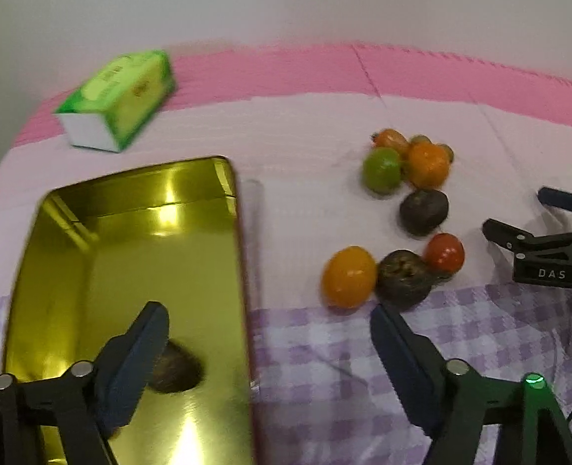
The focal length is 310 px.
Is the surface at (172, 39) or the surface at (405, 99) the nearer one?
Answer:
The surface at (405, 99).
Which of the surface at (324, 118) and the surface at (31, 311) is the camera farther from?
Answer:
The surface at (324, 118).
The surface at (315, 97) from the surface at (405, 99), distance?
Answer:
111 millimeters.
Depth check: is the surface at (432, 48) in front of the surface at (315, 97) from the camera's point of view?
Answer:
No.
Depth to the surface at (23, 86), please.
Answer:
371 millimeters.
